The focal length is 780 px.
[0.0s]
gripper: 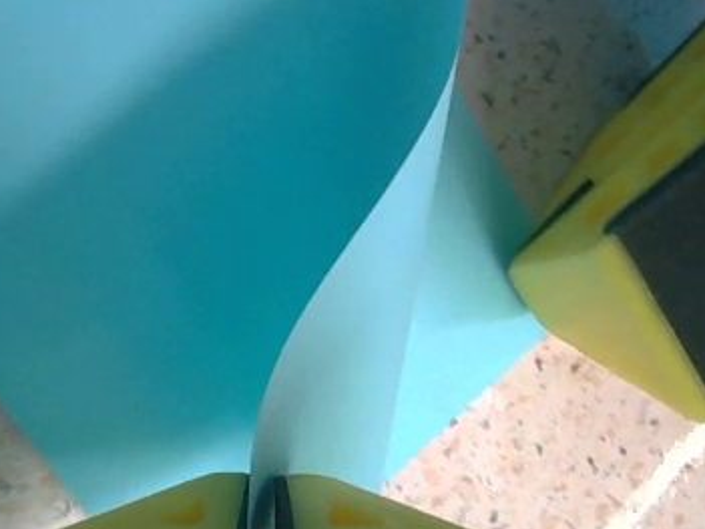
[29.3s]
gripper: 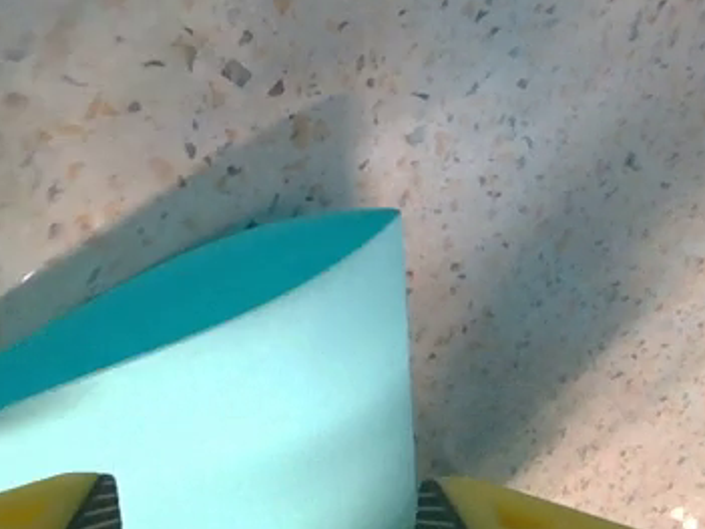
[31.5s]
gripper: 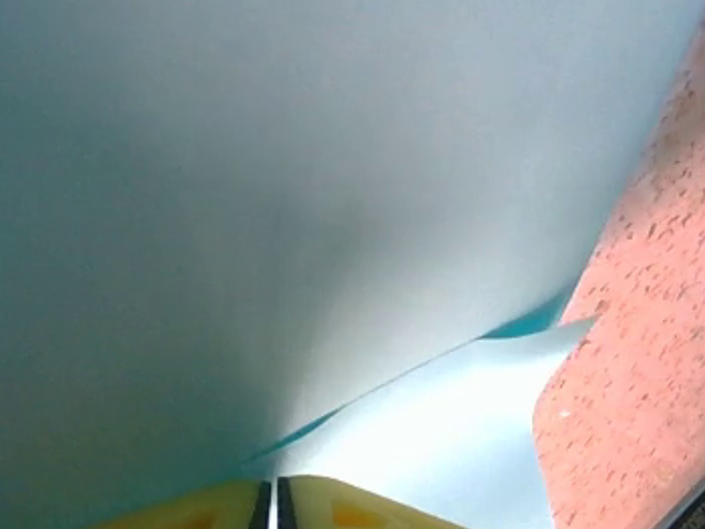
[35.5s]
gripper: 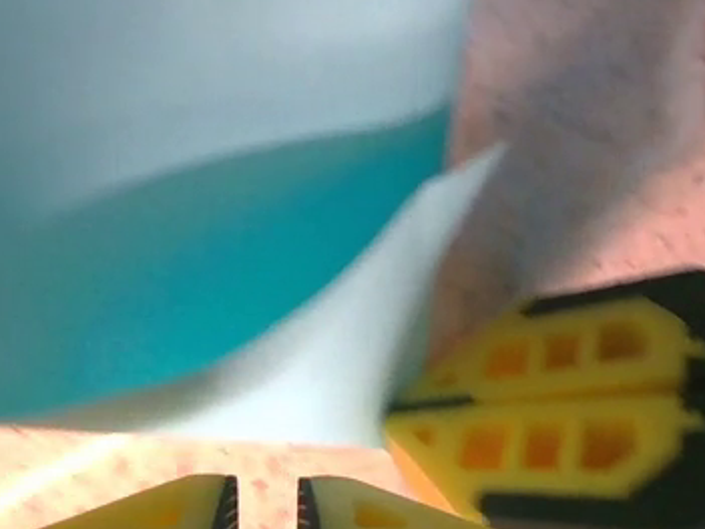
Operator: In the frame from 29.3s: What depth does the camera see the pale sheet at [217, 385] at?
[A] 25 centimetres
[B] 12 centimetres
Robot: [B]
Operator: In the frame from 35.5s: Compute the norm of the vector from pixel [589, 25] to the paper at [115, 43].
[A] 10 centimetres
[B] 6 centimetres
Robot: [A]
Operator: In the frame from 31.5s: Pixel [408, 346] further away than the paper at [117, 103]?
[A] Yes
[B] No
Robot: [A]
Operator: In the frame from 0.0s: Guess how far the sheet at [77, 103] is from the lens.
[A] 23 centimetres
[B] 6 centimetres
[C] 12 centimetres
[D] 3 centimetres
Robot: [C]
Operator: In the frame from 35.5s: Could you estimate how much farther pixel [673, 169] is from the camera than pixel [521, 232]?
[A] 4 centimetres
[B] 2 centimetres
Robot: [A]
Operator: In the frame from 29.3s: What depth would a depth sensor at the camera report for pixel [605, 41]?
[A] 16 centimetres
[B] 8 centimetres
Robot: [A]
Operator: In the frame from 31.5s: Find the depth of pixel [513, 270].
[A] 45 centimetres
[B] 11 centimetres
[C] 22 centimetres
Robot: [B]
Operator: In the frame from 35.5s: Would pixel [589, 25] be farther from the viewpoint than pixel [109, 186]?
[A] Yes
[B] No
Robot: [A]
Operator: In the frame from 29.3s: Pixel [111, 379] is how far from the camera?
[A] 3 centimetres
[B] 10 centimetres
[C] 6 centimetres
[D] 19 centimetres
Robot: [B]
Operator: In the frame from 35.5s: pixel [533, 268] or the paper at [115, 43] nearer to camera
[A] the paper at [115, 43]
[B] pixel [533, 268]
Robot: [A]
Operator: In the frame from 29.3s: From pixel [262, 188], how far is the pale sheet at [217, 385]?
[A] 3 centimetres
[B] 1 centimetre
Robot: [A]
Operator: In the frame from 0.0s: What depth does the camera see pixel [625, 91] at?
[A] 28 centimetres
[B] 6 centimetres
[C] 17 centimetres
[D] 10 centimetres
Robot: [C]
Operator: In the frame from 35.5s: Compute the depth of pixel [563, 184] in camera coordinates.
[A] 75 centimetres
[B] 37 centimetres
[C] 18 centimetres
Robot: [C]
